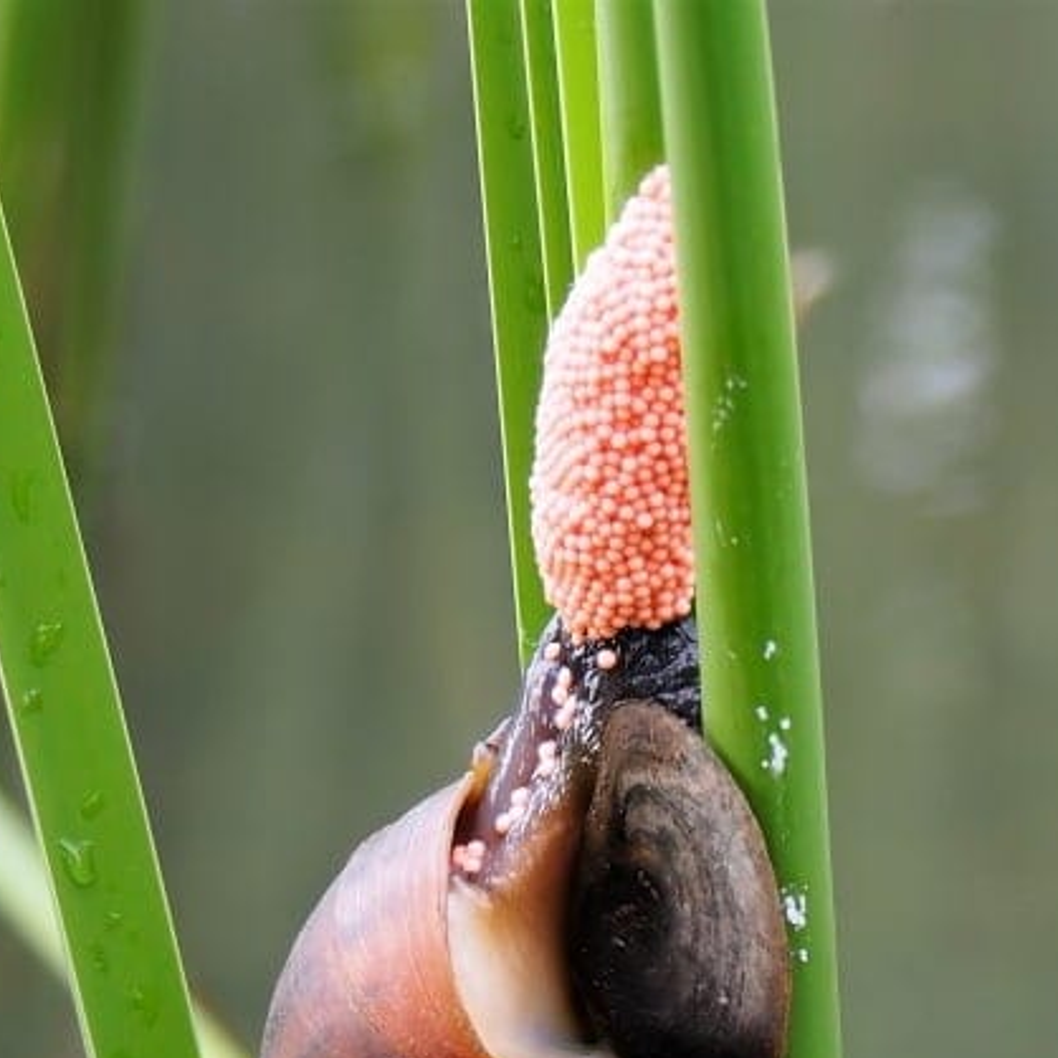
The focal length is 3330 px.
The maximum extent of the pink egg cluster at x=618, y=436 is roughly 3.3 centimeters.
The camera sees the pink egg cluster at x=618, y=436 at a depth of 23.4 centimeters.
